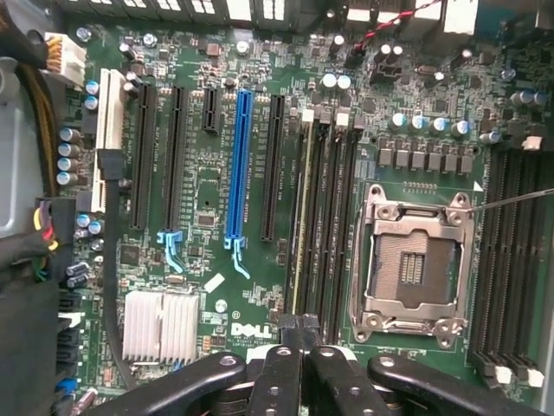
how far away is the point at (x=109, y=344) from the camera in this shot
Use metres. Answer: roughly 0.22 m
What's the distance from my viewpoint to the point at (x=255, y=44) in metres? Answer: roughly 0.22 m
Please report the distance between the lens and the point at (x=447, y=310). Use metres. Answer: roughly 0.22 m
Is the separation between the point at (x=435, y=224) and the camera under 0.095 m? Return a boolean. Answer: false
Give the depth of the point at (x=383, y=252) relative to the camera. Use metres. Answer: roughly 0.22 m
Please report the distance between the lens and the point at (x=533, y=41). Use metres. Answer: roughly 0.21 m
